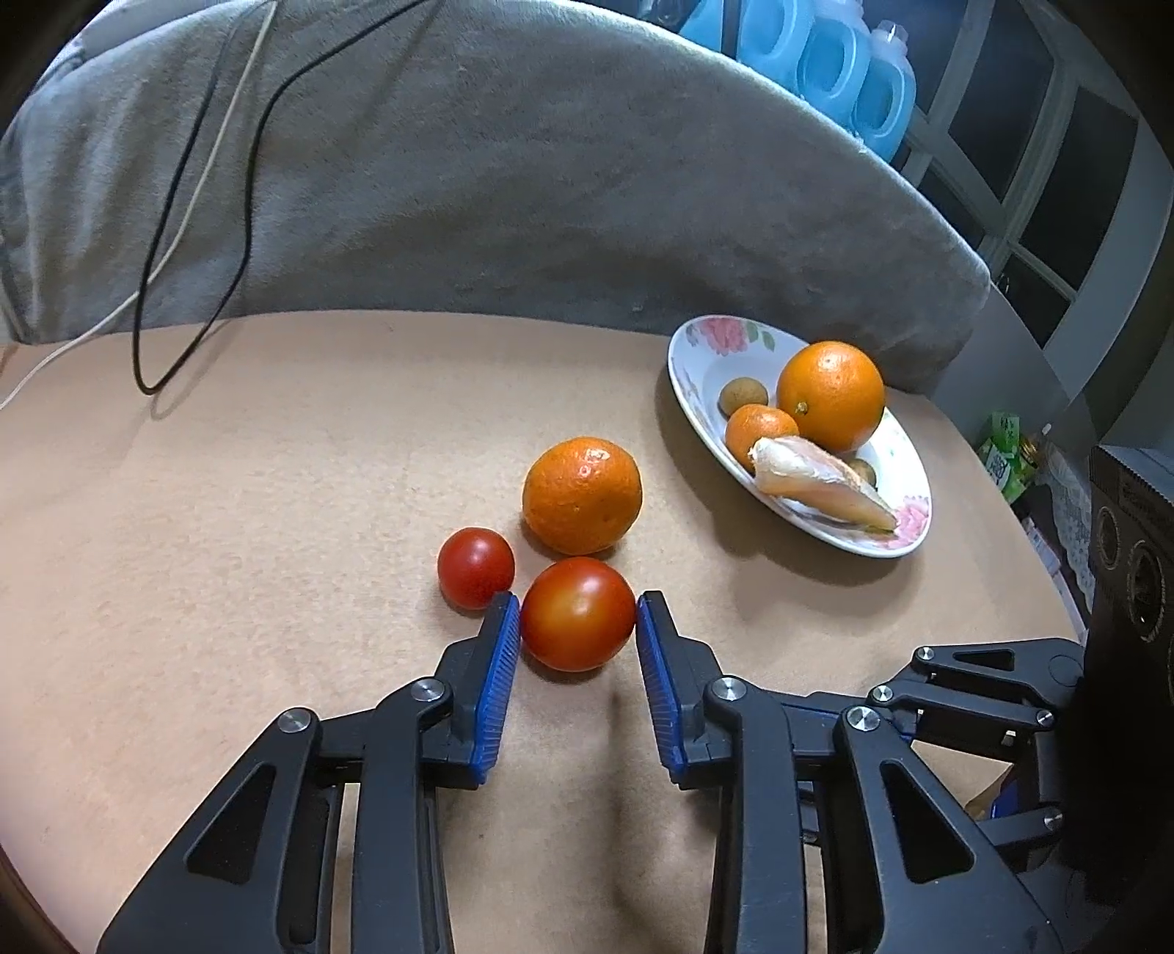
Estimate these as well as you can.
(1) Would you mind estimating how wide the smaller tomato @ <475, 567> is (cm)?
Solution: 2.3 cm or so.
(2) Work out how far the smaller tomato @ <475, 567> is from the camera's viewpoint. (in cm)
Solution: Close to 12.6 cm.
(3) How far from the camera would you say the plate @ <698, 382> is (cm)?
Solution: Somewhere near 22.7 cm.
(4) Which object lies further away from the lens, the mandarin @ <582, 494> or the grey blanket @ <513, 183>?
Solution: The grey blanket is further away.
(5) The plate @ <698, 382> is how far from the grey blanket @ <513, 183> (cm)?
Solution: roughly 14.2 cm
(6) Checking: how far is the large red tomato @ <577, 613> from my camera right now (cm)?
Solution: About 11.6 cm from the camera.
